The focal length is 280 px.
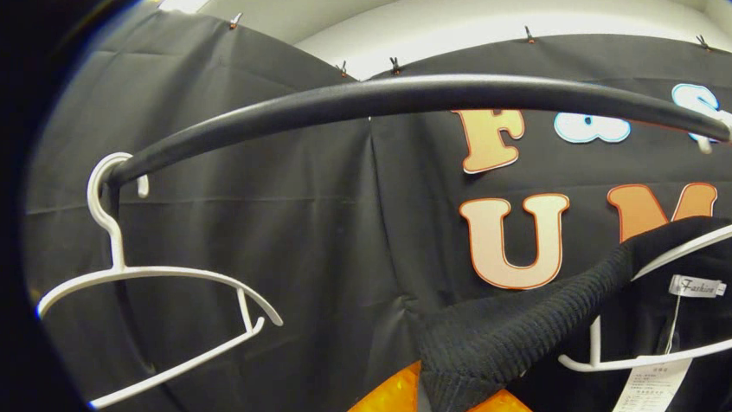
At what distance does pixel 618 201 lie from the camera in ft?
1.664

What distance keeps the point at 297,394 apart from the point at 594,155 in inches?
44.05

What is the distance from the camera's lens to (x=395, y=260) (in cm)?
99.9

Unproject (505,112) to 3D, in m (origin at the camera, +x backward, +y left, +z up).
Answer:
(-0.798, -0.443, 0.376)

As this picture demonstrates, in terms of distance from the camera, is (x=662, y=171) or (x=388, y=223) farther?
(x=388, y=223)

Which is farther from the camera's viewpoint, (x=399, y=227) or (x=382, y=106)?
(x=399, y=227)

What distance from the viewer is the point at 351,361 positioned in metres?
0.735

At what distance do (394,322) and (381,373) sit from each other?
21.8 cm

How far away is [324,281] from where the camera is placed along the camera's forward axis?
0.771 metres

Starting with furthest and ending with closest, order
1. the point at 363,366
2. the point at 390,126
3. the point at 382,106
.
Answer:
the point at 390,126 > the point at 363,366 > the point at 382,106

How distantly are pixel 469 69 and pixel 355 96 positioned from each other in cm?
106.1

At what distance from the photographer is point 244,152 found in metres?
0.675

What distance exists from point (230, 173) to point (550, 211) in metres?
0.857

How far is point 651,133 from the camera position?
0.455 m

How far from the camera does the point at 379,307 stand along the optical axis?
0.910m

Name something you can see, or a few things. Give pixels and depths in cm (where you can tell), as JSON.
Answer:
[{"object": "black knit garment", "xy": [516, 325]}, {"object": "empty white hanger", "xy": [153, 299]}, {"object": "black rail", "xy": [421, 94], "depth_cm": 10.8}, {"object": "paper tag", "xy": [647, 394]}]

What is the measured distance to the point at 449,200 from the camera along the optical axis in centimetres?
88.8

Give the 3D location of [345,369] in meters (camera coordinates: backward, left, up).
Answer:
(-0.708, 0.095, -0.549)
